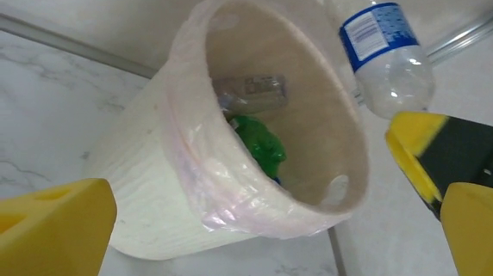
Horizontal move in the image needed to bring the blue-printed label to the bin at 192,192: left.
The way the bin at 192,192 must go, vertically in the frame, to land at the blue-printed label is up.
